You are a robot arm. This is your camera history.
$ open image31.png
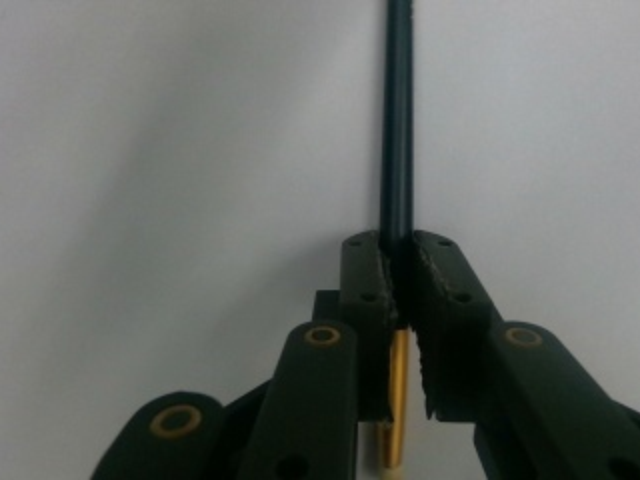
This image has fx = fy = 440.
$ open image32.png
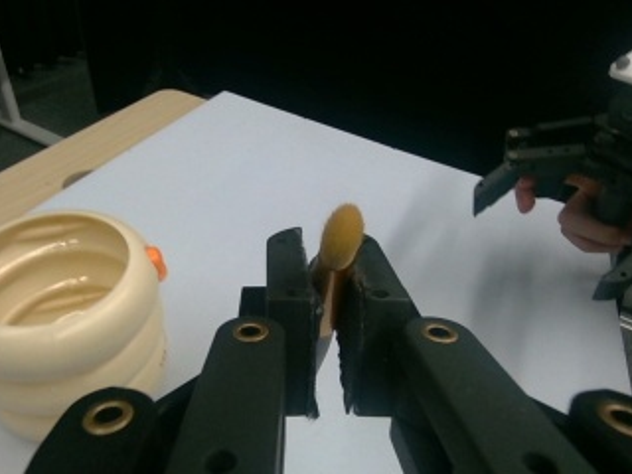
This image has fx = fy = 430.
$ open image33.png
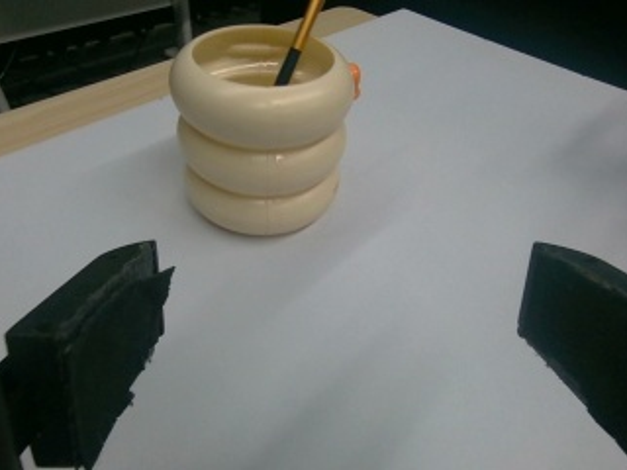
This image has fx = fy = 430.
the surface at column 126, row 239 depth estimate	0.260m
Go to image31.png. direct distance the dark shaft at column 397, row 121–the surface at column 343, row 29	0.026m
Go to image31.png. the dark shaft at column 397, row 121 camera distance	0.102m
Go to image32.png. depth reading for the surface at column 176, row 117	0.565m
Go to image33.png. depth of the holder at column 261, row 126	0.211m
